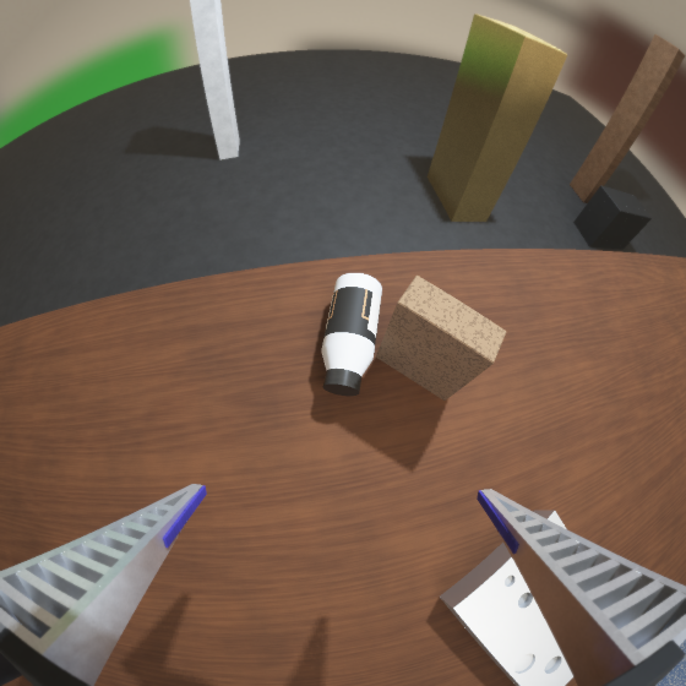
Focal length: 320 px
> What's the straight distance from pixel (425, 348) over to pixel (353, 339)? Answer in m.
0.057
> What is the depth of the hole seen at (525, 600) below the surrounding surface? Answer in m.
0.009
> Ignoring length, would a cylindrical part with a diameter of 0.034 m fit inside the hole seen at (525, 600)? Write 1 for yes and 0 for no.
0
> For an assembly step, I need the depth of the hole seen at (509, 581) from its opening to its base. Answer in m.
0.005
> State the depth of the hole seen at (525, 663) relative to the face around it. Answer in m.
0.004
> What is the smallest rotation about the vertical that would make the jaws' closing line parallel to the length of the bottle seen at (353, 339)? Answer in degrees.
82
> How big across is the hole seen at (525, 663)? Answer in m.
0.023
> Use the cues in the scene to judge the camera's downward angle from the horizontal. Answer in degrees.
65
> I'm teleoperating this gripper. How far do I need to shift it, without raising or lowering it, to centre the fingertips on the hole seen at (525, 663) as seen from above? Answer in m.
0.250
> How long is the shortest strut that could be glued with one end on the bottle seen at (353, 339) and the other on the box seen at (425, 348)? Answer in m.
0.004
